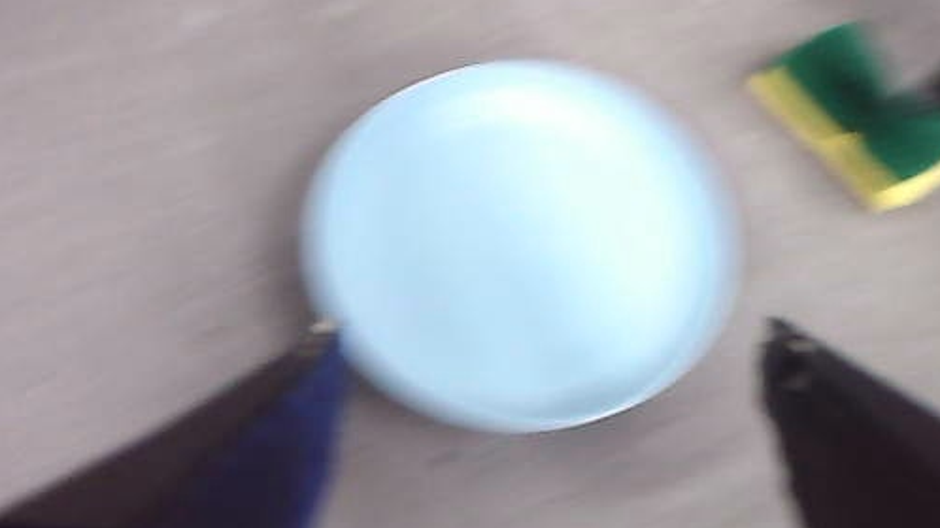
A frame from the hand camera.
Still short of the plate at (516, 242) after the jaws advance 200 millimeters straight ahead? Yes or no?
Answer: Yes.
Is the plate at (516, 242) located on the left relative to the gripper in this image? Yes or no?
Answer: Yes.
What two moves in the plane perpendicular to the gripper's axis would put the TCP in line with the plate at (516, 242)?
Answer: 19 millimeters to the left / 112 millimeters down.
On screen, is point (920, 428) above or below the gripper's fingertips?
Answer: Below.
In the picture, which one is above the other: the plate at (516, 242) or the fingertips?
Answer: The plate at (516, 242).
